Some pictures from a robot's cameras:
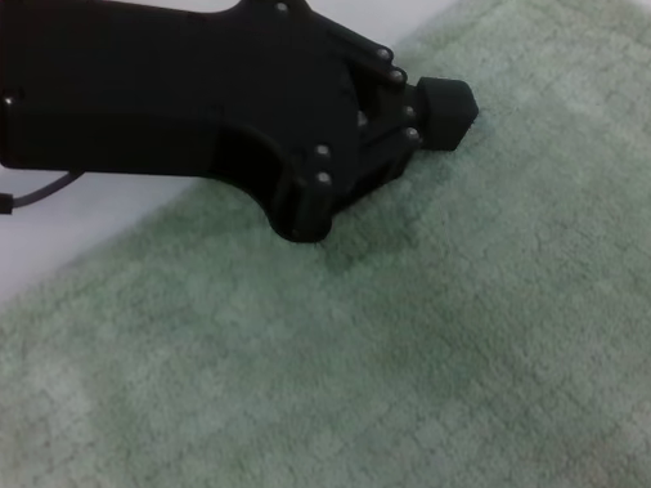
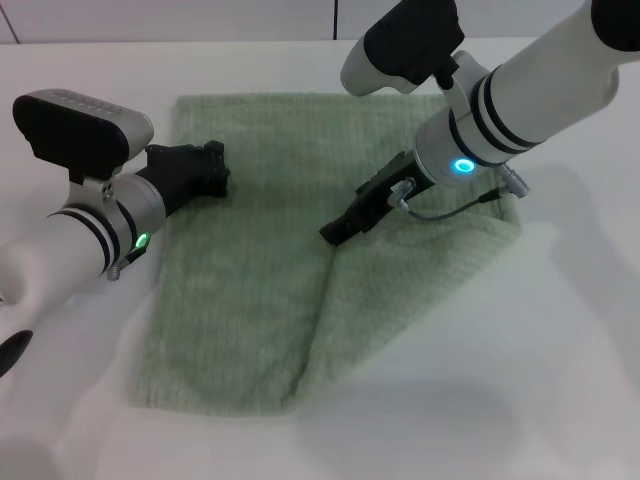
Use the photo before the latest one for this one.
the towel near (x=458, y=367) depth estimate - 22.9 cm
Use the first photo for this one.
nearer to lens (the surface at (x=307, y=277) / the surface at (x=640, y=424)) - the surface at (x=640, y=424)
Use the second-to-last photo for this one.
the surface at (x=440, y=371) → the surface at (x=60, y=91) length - 12.8 cm
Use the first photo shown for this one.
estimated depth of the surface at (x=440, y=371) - 22.9 cm
